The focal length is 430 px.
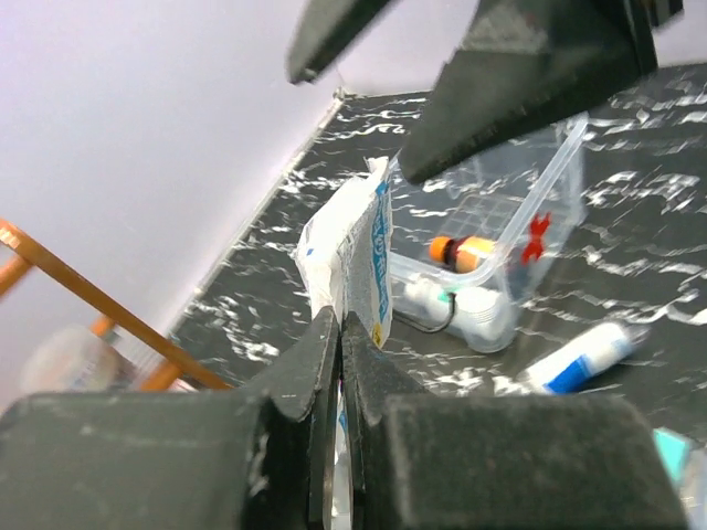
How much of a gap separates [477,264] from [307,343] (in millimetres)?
346

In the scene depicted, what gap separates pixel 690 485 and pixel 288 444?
1.160 ft

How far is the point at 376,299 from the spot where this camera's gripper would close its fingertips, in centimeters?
2.9

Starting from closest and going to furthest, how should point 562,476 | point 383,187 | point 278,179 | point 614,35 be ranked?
1. point 562,476
2. point 614,35
3. point 383,187
4. point 278,179

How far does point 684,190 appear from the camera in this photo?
433 millimetres

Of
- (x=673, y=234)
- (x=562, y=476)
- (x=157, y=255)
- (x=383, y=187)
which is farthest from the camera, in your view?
(x=157, y=255)

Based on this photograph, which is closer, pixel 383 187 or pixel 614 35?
pixel 614 35

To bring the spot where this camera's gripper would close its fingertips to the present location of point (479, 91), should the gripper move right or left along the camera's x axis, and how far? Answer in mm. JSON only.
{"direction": "right", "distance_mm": 48}

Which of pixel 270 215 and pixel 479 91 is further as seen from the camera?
pixel 270 215

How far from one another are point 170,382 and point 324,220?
0.254m

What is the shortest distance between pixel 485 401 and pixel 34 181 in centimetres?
61.5

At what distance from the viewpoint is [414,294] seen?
1.459ft

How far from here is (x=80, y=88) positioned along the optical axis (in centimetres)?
53.0

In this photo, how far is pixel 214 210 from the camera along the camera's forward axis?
27.68 inches

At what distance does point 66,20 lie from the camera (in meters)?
0.510

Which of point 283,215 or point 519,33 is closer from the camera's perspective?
point 519,33

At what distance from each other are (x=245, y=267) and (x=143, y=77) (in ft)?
0.974

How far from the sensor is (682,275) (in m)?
0.380

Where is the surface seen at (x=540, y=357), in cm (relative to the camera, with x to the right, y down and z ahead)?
(17.4, 8.0, 38.5)

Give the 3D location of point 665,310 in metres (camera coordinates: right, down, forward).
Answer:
(0.274, 0.037, 0.367)

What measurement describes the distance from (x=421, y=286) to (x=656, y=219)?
24.2 cm

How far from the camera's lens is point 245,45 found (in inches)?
28.01

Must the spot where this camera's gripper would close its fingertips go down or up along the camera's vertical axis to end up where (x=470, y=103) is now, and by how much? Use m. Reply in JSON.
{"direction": "up", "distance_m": 0.076}

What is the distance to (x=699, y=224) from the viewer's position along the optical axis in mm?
403

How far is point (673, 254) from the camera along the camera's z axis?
396 millimetres

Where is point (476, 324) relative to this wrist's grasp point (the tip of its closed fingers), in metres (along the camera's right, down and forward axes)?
(0.115, 0.030, 0.225)

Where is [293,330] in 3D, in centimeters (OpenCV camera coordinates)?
(-6.4, 7.6, 52.9)
